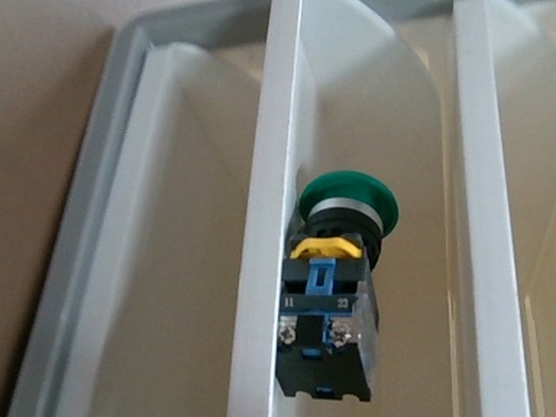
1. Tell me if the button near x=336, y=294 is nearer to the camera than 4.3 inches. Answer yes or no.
no
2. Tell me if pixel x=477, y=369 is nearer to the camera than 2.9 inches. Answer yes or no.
no
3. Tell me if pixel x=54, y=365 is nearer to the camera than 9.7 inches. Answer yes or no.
yes
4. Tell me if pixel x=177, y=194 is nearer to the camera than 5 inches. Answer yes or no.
no
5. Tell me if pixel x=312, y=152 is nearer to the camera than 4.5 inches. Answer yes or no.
no
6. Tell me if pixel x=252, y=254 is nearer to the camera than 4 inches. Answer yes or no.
no
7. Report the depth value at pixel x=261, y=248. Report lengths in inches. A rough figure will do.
7 inches
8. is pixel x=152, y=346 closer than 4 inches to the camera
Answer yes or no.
no
